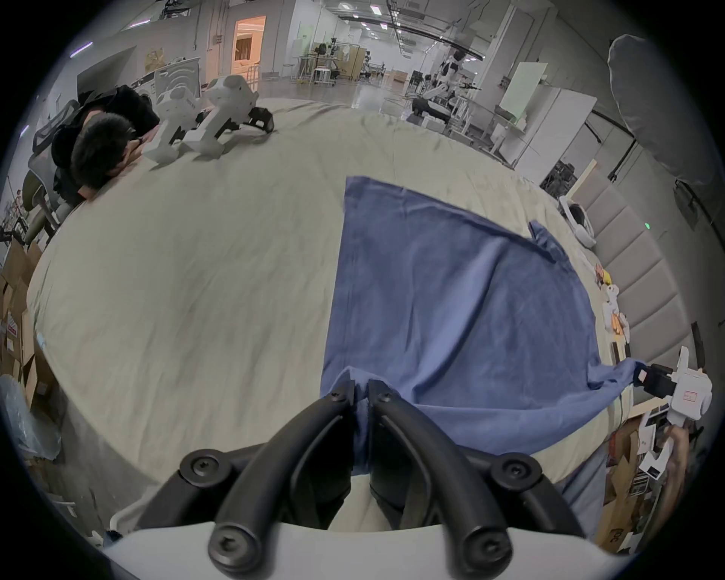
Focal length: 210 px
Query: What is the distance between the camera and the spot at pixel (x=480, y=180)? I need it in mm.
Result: 546
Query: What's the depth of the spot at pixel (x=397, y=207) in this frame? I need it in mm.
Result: 338
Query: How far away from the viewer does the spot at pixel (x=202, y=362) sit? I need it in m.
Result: 0.152
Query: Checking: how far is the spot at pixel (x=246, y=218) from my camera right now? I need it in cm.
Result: 24.9
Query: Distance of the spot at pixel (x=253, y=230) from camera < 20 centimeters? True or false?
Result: False
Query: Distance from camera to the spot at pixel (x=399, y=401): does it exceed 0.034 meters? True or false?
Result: True
